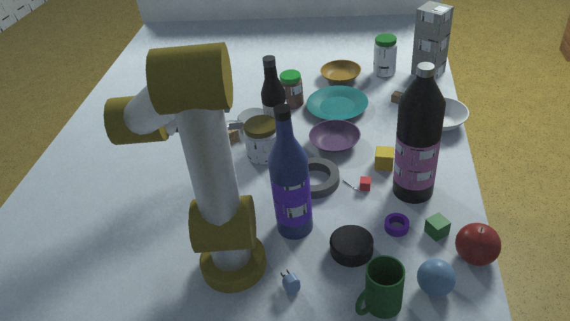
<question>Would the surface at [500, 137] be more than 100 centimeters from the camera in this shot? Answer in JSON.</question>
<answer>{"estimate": true}</answer>
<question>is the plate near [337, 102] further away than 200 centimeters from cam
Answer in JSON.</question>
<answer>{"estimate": false}</answer>
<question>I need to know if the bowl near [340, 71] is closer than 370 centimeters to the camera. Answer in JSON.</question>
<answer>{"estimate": true}</answer>
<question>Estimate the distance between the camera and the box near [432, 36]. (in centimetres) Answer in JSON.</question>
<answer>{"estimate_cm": 133}</answer>
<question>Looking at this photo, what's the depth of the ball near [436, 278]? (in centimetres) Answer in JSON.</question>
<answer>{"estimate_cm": 84}</answer>
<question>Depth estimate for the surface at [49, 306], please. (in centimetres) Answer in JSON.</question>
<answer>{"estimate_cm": 93}</answer>
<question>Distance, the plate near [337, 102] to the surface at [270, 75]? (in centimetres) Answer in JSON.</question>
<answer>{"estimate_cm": 29}</answer>
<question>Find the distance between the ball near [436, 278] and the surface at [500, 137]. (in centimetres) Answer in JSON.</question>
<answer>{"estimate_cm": 201}</answer>
